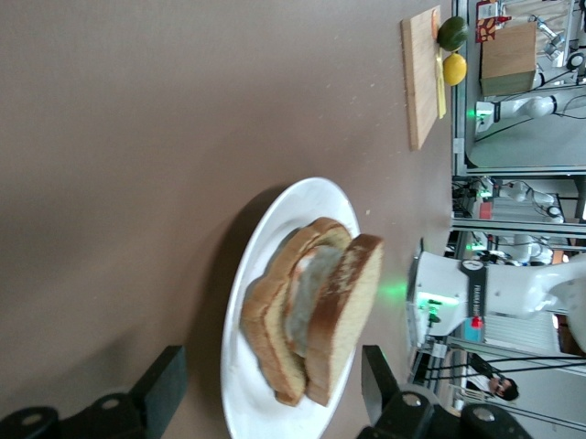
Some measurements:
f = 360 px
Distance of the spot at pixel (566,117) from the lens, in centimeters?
211.4 centimeters.
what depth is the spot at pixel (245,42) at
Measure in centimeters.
Maybe 24.6 centimeters.
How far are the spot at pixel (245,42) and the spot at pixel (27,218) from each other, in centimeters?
Just about 18.0 centimeters.
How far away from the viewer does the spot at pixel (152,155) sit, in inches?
It's about 7.2 inches away.
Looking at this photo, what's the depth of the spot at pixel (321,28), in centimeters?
Looks like 34.6 centimeters.
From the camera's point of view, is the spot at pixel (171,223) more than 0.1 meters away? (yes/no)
yes
